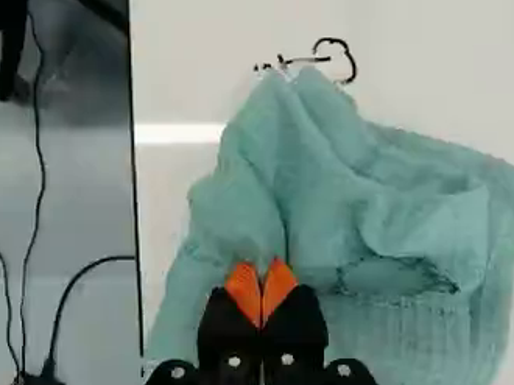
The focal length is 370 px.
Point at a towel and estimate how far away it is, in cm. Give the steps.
Position in the image: (374, 212)
Endpoints: (187, 207), (512, 289)
Apparent span = sqrt((512 - 187)^2 + (289 - 207)^2) = 335 px
Real span ≈ 19.3 cm
Distance from the camera = focal length * real span / apparent span = 370 * 19.3 / 335 = 21.3 cm
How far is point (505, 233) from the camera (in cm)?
21.5
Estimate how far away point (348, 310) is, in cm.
20.4
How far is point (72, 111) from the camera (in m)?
0.982
